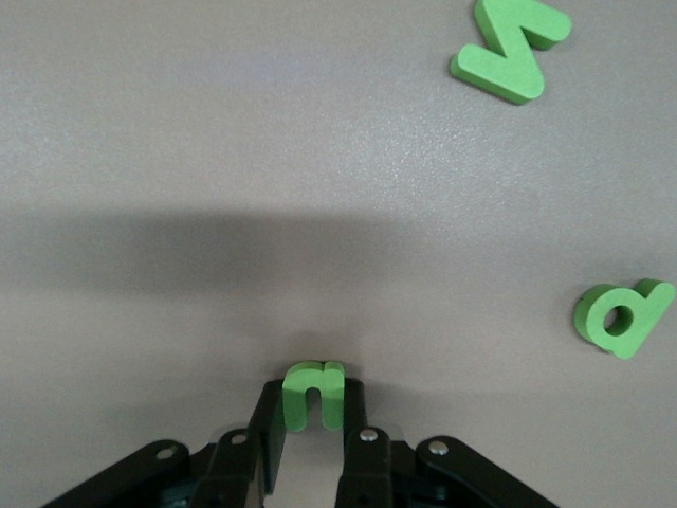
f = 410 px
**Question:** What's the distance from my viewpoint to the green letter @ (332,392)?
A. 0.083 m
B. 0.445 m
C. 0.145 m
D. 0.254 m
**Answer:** C. 0.145 m

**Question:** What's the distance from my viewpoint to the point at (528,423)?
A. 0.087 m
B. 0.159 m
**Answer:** B. 0.159 m

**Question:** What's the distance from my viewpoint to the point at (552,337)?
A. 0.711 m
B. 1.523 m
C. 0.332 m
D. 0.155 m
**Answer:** D. 0.155 m

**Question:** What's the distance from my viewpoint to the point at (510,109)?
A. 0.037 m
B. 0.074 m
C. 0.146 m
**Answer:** C. 0.146 m

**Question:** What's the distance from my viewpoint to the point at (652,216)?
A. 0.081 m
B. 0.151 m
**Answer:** B. 0.151 m

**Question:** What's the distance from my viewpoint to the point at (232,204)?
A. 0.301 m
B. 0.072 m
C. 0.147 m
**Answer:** C. 0.147 m

